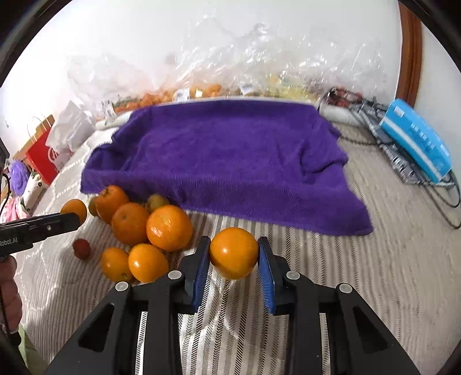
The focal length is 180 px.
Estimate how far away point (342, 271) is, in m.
0.121
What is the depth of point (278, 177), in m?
0.188
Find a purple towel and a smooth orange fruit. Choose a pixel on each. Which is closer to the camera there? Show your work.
Purple towel: pixel (225, 156), depth ≈ 22.3 cm
Smooth orange fruit: pixel (233, 252), depth ≈ 9.7 cm
Depths: 9.7 < 22.3
Answer: smooth orange fruit
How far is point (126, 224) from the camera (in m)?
0.136
